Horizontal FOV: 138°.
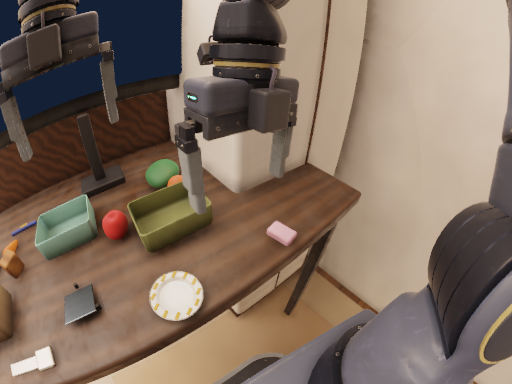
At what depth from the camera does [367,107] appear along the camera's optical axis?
2.102ft

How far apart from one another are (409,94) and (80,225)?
35.59 inches

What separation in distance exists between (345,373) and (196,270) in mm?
237

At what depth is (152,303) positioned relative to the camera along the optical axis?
229 mm

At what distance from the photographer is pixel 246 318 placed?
0.874m

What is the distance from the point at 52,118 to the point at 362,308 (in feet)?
4.638

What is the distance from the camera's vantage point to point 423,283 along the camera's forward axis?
653 mm

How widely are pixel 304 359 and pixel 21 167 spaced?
2.486 feet

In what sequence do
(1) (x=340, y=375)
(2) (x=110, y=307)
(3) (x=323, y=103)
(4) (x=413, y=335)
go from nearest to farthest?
(4) (x=413, y=335)
(1) (x=340, y=375)
(2) (x=110, y=307)
(3) (x=323, y=103)

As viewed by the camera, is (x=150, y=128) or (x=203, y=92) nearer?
(x=203, y=92)

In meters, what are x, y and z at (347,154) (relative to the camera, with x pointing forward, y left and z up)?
(0.783, -0.365, 0.149)

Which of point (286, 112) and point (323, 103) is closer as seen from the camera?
point (286, 112)

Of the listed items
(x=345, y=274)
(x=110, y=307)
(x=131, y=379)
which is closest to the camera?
(x=110, y=307)

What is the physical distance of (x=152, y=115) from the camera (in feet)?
1.837

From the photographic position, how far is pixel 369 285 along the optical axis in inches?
35.53

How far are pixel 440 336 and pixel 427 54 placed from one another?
0.719 meters

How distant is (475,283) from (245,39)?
0.230 metres

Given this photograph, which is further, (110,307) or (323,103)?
(323,103)

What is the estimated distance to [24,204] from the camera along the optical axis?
34.0 cm

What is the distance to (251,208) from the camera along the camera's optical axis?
0.408m

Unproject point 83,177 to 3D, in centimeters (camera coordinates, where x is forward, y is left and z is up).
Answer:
(45.7, 48.4, 4.1)

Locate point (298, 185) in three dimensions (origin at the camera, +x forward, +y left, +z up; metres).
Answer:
(0.479, -0.097, 0.015)

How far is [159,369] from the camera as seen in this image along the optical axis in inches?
24.28
